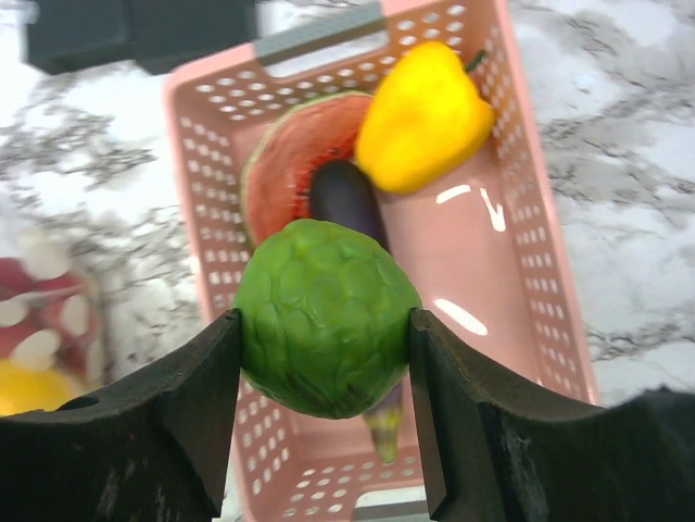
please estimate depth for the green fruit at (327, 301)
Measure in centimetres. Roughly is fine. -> 13 centimetres
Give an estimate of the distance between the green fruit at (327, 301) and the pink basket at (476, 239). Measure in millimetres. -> 205 millimetres
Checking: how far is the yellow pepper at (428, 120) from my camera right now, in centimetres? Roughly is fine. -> 25 centimetres
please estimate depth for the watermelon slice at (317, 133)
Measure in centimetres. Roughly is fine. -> 30 centimetres
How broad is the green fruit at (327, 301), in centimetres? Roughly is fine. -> 6 centimetres
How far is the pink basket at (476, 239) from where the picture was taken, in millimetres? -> 307 millimetres
